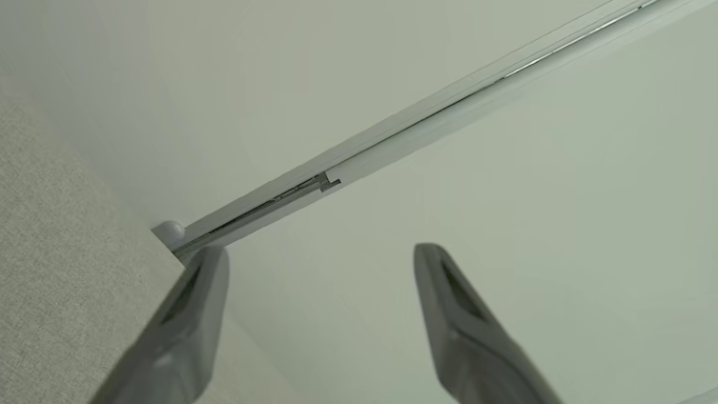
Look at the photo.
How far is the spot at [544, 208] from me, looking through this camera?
approx. 85.4 cm
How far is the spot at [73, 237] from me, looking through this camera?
approx. 30.2 cm
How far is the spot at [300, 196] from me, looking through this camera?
approx. 77.1 cm
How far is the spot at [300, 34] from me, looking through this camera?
approx. 64.9 cm
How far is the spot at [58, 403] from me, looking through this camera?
approx. 22.1 cm
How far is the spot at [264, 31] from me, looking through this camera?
approx. 64.0 cm
